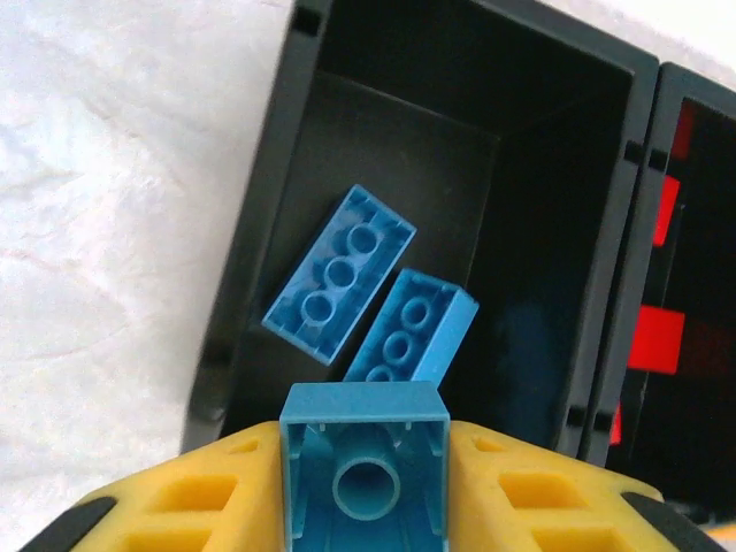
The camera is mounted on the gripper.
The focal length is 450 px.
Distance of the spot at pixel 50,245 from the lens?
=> It's 6.7 inches away.
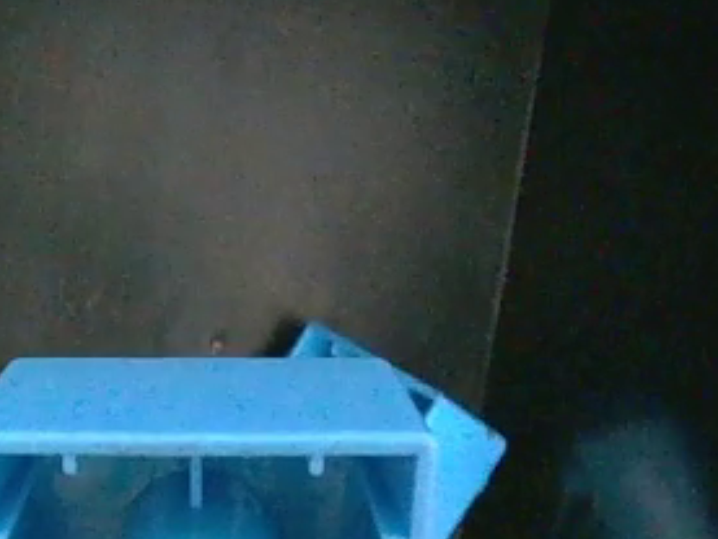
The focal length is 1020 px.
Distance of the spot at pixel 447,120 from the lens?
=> It's 7.1 inches away.
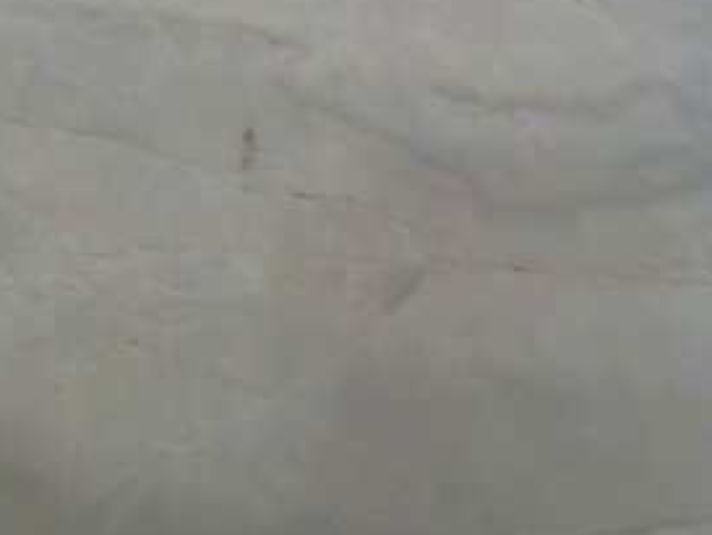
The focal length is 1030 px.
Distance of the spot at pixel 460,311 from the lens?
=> It's 7.0 inches away.
